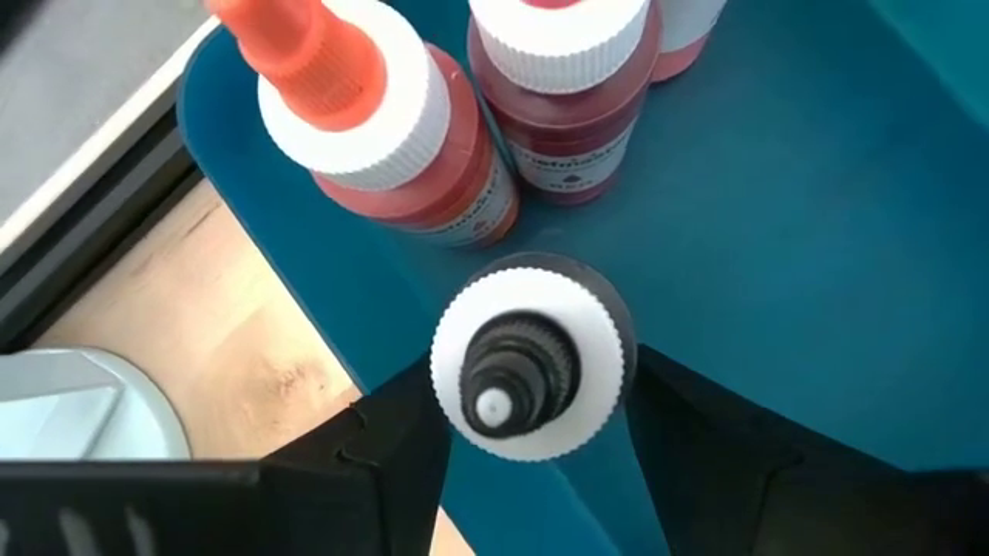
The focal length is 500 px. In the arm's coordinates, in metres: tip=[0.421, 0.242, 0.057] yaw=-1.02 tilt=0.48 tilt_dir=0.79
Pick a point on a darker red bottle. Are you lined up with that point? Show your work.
Darker red bottle: pixel (564, 93)
Where the gripper would land: (544, 370)
Gap right in the picture ≈ 0.006 m
Gap up in the picture ≈ 0.044 m
Picture right, in the arm's axes = (cos(yaw), sin(yaw)) = (cos(-1.02), sin(-1.02)) = (0.523, -0.852)
Picture up, in the arm's axes = (-sin(yaw), cos(yaw)) = (0.852, 0.523)
Move = gap right × picture right + gap up × picture up = 0.006 × (0.523, -0.852) + 0.044 × (0.852, 0.523) = (0.041, 0.018) m
New position = tip + move = (0.421, 0.242) + (0.041, 0.018) = (0.462, 0.260) m
Length of the move = √(0.041² + 0.018²) = 0.045 m
Lined up (within 0.02 m)? 0.045 ≥ 0.02, so no
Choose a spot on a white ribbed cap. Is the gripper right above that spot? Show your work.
White ribbed cap: pixel (594, 366)
Where the gripper would land: (544, 370)
Gap right in the picture ≈ 0.008 m
Gap up in the picture ≈ 0.002 m
Picture right, in the arm's axes = (cos(yaw), sin(yaw)) = (cos(-1.02), sin(-1.02)) = (0.523, -0.852)
Picture up, in the arm's axes = (-sin(yaw), cos(yaw)) = (0.852, 0.523)
Move = gap right × picture right + gap up × picture up = 0.008 × (0.523, -0.852) + 0.002 × (0.852, 0.523) = (0.006, -0.006) m
New position = tip + move = (0.421, 0.242) + (0.006, -0.006) = (0.427, 0.236) m
Length of the move = √(0.006² + (-0.006)²) = 0.008 m
Lined up (within 0.02 m)? 0.008 < 0.02, so yes
